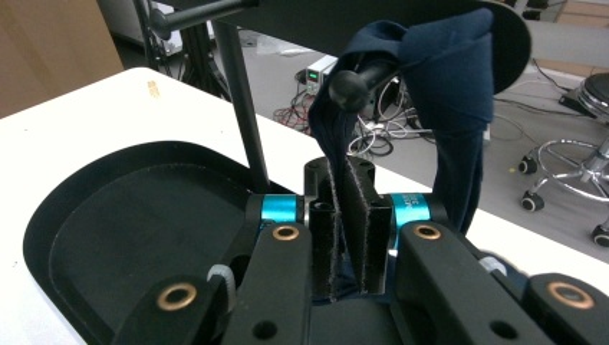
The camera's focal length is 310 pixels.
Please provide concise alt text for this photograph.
A black robotic gripper with teal accents reaches towards a dark blue cloth draped over a black stand on a white table.
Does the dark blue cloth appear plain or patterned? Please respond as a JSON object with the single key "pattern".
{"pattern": "plain"}
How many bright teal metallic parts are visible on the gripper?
Two bright teal metallic parts are visible on the gripper.
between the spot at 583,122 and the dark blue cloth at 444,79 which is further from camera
the spot at 583,122
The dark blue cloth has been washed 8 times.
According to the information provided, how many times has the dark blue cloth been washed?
8 times
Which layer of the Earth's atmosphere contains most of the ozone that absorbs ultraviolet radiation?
The stratosphere contains most of the ozone that absorbs ultraviolet radiation.
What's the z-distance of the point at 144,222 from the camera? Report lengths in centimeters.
26.1 centimetres
